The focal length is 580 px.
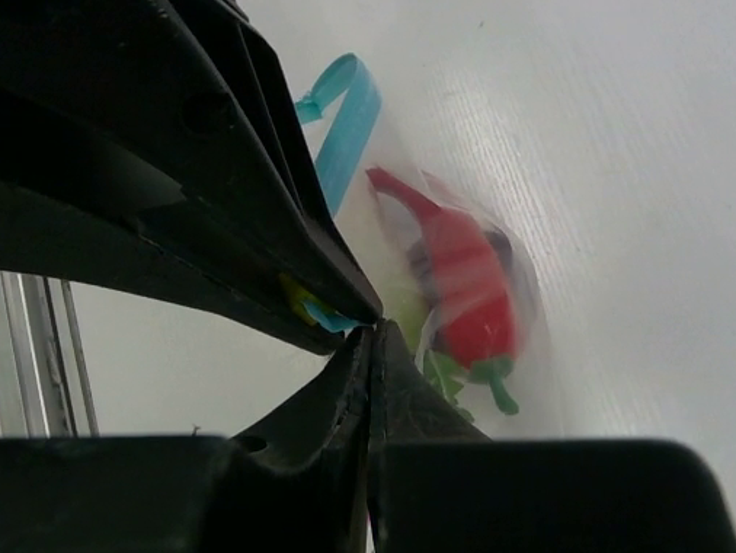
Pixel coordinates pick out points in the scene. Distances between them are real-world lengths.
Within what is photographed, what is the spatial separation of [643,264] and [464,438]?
10.60 inches

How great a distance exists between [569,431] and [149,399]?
270mm

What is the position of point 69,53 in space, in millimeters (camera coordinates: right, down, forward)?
(-38, -28, 73)

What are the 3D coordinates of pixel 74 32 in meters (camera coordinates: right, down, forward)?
(-0.036, -0.030, 0.071)

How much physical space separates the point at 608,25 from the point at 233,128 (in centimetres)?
31.2

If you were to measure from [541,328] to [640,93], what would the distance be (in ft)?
0.484

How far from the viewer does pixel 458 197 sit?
34.5 cm

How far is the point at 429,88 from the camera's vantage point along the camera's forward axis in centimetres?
36.1

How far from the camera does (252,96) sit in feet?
0.419

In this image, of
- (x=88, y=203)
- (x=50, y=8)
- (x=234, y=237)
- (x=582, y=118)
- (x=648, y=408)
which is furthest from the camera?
(x=582, y=118)

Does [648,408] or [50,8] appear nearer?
[50,8]

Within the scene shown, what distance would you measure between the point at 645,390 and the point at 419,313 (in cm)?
12.8

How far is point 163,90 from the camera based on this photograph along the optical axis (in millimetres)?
87

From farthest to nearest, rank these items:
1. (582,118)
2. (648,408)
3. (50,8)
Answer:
(582,118) > (648,408) > (50,8)

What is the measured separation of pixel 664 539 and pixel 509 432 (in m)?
0.303

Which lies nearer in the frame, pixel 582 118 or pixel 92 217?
pixel 92 217

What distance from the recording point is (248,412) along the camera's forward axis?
0.370 metres

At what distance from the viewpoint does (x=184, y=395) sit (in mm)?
387

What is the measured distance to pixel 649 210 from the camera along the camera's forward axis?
1.018 feet

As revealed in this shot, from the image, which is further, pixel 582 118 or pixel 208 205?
pixel 582 118

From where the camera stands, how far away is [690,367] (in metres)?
0.294

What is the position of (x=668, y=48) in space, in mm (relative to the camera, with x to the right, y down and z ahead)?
(174, -132, 319)

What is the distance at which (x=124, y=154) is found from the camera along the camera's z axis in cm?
10.8
